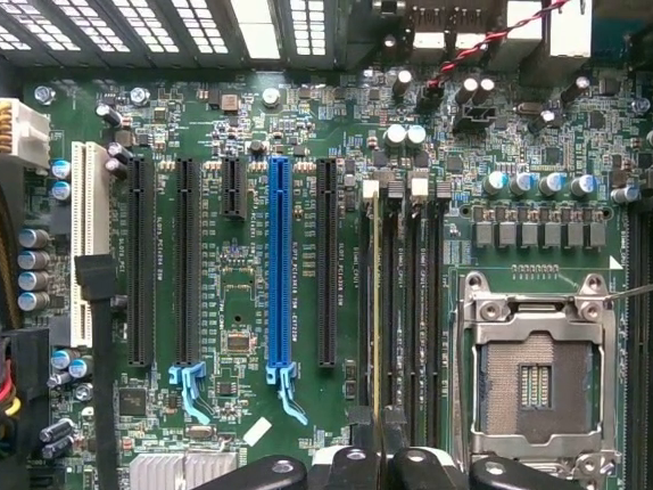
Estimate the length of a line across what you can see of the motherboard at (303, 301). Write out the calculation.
Real span ≈ 25.9 cm
Edges: (26, 309), (606, 294)
Span in the image = √((606 − 26)² + (309 − 294)²) = 580 px
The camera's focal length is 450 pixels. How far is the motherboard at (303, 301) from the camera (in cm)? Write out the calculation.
Depth = focal length × real span ÷ span in the image = 450 × 25.9 ÷ 580 = 20.1 cm
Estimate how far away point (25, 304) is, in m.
0.191
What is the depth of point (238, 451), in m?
0.201
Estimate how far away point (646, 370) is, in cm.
20.5
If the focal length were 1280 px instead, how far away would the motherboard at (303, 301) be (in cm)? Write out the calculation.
Depth = focal length × real span ÷ span in the image = 1280 × 25.9 ÷ 580 = 57.2 cm
